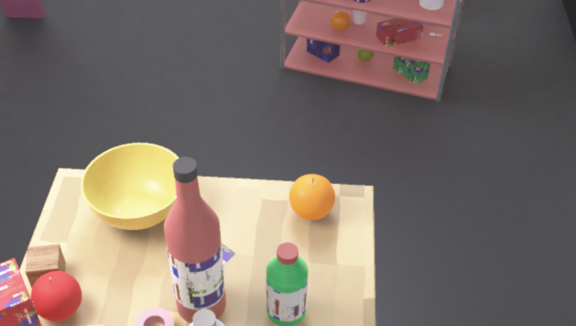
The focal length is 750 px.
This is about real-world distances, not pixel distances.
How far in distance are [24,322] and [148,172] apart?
0.444 meters

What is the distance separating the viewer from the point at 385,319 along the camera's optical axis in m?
2.175

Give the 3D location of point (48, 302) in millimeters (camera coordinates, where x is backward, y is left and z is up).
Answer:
(-1073, 348, -203)

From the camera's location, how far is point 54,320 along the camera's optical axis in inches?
43.07

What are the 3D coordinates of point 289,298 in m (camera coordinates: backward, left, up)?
(-1.066, -0.003, -0.192)

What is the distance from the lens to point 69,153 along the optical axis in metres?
2.645

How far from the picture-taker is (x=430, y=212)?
2.469 m

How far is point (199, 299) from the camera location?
1073mm

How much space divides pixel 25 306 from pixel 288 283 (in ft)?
1.158

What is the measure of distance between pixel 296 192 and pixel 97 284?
0.350 m

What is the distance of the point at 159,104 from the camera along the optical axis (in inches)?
111.69

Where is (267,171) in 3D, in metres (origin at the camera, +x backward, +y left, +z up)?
(-2.593, 0.070, -0.030)

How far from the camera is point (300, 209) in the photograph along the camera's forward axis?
1231mm

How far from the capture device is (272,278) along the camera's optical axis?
1.053 meters

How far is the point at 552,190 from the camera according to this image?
254.9 cm
